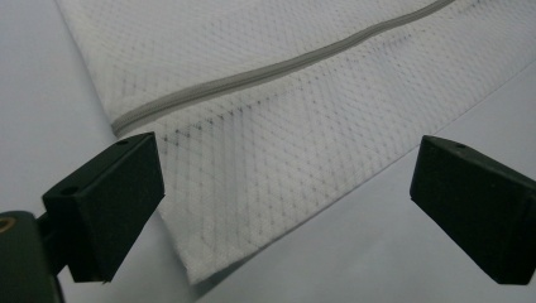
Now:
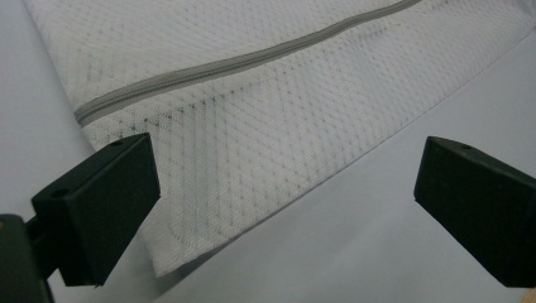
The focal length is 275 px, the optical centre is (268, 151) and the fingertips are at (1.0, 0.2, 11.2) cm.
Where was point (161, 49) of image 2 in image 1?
[189, 63]
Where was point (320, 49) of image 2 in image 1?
[344, 58]
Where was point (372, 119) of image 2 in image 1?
[399, 127]
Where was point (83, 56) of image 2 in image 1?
[119, 71]
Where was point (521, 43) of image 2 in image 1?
out of view
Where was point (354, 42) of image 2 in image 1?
[378, 50]
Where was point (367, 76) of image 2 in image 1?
[392, 84]
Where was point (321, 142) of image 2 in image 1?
[348, 151]
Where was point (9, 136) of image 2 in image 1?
[52, 148]
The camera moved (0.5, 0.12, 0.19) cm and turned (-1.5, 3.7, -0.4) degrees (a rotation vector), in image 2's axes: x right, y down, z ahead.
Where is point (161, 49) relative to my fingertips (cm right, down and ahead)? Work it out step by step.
In image 1: (189, 63)
Lens distortion: small
With the camera's turn undone = (189, 63) rotated by (1.5, -3.7, 0.4) degrees = (169, 52)
Shift in x = 169 - 161 = 8 px, too small to triangulate
Estimated depth ≈ 17.0 cm
Right of the camera = (x - centre x) · depth / focal length = (161 - 268) · 17.0 / 275 = -6.6 cm
Down from the camera = (y - centre y) · depth / focal length = (49 - 151) · 17.0 / 275 = -6.3 cm
From the fingertips = (right, down, depth) - fingertips = (-6.6, -6.3, 17.0) - (1.0, 0.2, 11.2) = (-7.6, -6.5, 5.8) cm
Would the fingertips close on that exact spot? no
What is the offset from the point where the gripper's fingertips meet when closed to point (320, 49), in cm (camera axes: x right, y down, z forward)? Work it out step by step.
In image 1: (344, 58)
Lens distortion: small
With the camera's turn undone = (344, 58) rotated by (1.5, -3.7, 0.4) degrees = (326, 52)
Shift in x = 326 - 320 = 6 px, too small to triangulate
Estimated depth ≈ 19.5 cm
Right of the camera = (x - centre x) · depth / focal length = (320 - 268) · 19.5 / 275 = 3.7 cm
Down from the camera = (y - centre y) · depth / focal length = (49 - 151) · 19.5 / 275 = -7.2 cm
From the fingertips = (right, down, depth) - fingertips = (3.7, -7.2, 19.5) - (1.0, 0.2, 11.2) = (2.7, -7.4, 8.3) cm
Would the fingertips close on that exact spot? no
